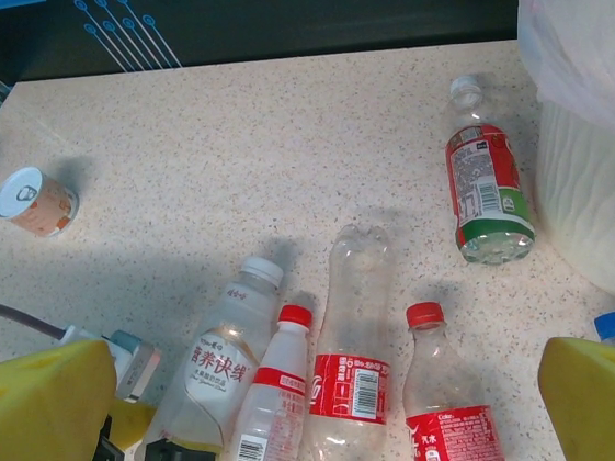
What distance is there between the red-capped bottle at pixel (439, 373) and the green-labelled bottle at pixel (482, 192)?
15.1 centimeters
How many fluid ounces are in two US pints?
There are 32 US fluid ounces in two US pints.
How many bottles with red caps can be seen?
Two bottles.
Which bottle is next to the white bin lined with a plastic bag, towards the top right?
The clear bottle with a red and green label is next to the bin.
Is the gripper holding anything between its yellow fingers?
No, the yellow fingers are wide apart and nothing is gripped between them.
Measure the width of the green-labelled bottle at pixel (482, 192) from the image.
5.7 centimeters
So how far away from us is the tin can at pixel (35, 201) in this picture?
52.9 centimeters
